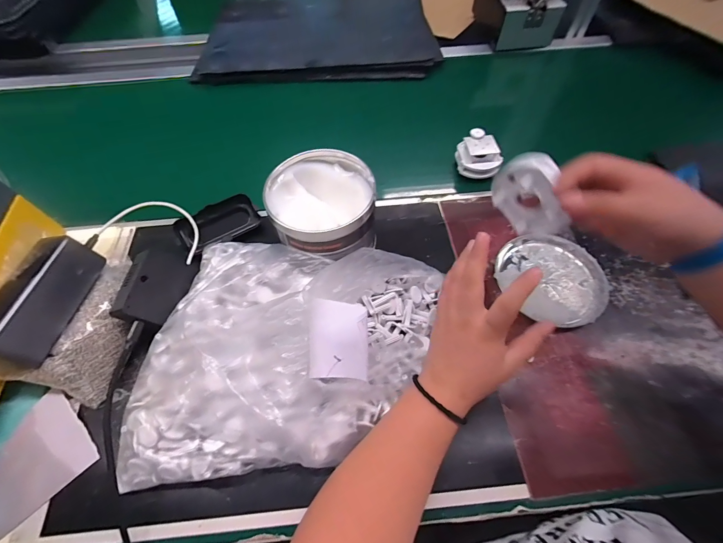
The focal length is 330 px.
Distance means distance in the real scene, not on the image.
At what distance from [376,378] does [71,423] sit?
1.054 feet

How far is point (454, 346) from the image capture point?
28.0 centimetres

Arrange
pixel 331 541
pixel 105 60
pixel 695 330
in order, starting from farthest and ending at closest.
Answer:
pixel 105 60 > pixel 695 330 > pixel 331 541

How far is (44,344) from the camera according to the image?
326mm

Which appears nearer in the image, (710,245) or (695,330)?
(710,245)

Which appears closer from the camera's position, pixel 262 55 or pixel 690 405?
pixel 690 405

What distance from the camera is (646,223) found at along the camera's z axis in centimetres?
25.2

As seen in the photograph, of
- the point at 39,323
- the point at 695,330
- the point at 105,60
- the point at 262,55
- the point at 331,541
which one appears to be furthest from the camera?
the point at 105,60

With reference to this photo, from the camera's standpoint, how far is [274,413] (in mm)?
270

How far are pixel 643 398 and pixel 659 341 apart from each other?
0.077m

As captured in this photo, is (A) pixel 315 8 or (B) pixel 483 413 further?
(A) pixel 315 8

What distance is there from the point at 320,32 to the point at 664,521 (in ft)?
3.030

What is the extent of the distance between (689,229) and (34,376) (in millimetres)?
596

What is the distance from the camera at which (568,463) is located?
1.036ft

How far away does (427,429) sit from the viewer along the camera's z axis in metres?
0.281

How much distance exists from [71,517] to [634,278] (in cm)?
65.7

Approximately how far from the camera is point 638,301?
0.395 metres

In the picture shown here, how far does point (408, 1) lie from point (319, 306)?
0.888m

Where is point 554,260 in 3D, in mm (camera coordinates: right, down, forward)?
(253, -15, 428)

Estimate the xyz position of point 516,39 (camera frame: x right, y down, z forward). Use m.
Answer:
(0.327, -0.487, 0.684)

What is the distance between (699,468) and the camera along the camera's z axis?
30.5cm

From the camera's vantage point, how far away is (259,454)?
0.302 metres

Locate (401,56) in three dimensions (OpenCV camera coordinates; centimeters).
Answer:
(8.0, -43.2, 65.5)
